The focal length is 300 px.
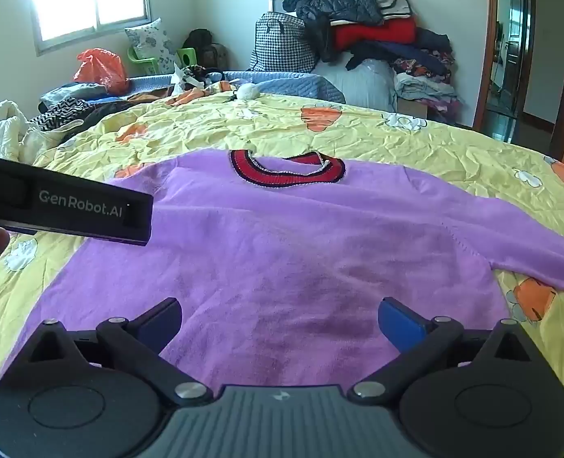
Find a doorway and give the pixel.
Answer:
[516,46]

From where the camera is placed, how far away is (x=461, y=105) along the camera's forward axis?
1.898 metres

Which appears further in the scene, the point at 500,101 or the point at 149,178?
the point at 500,101

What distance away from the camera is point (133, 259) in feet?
0.982

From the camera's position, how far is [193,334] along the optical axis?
23.0 cm

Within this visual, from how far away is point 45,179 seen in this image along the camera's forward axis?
0.242 ft

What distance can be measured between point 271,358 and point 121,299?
0.155m

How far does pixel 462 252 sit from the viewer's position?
0.896 ft

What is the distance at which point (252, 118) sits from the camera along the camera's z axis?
0.614 metres

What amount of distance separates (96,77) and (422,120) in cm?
145.1

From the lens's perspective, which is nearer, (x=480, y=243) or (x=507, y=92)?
(x=480, y=243)

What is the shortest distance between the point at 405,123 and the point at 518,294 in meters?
0.468

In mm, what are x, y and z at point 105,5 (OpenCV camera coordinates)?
(-1394, -1769, 1604)

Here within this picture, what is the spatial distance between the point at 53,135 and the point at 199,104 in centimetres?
41.9

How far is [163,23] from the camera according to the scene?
215.6cm

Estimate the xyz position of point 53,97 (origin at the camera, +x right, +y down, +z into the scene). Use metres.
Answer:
(-0.967, -0.556, 0.930)

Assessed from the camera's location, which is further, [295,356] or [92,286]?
[92,286]

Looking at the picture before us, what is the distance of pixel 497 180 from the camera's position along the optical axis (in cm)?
40.2
